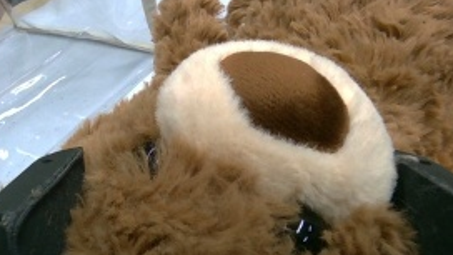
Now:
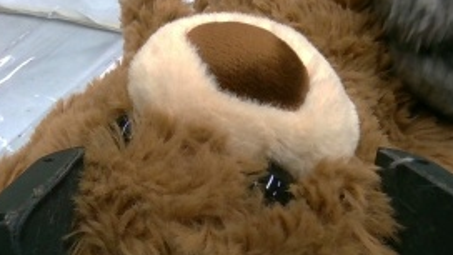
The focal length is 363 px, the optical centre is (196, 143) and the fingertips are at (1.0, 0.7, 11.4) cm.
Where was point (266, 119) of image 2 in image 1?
[301, 160]
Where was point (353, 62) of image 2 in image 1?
[396, 94]
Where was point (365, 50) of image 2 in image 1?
[410, 83]
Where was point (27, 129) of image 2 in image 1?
[55, 147]
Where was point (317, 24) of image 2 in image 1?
[359, 52]
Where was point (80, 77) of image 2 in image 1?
[108, 96]
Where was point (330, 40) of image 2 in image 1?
[372, 70]
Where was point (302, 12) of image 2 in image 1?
[343, 39]
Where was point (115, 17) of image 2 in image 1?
[144, 37]
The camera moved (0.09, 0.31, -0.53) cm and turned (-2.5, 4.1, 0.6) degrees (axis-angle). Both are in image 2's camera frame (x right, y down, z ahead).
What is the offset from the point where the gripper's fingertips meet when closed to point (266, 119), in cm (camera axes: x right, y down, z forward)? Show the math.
Same point in image 1: (301, 160)
Lens distortion: too large to triangulate
Depth by eye ≈ 9.5 cm
Right of the camera = (x - centre x) × depth / focal length = (266 - 196) × 9.5 / 363 = 1.8 cm
Down from the camera = (y - centre y) × depth / focal length = (119 - 143) × 9.5 / 363 = -0.6 cm
Offset = (right, down, depth) - fingertips = (1.8, -0.6, 9.5) - (1.0, 0.7, 11.4) = (0.8, -1.3, -1.9) cm
Would closing now pinch that exact spot? no
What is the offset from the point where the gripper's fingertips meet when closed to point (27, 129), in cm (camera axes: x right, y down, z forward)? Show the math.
Same point in image 1: (55, 147)
Lens distortion: small
Without the rotation = (55, 147) rotated by (2.5, -4.1, -0.6) degrees = (24, 133)
Shift in y = 133 - 129 = 4 px, too small to triangulate
Depth by eye ≈ 25.2 cm
Right of the camera = (x - centre x) × depth / focal length = (27 - 196) × 25.2 / 363 = -11.7 cm
Down from the camera = (y - centre y) × depth / focal length = (129 - 143) × 25.2 / 363 = -1.0 cm
Offset = (right, down, depth) - fingertips = (-11.7, -1.0, 25.2) - (1.0, 0.7, 11.4) = (-12.7, -1.7, 13.8) cm
Would closing now pinch that exact spot? no
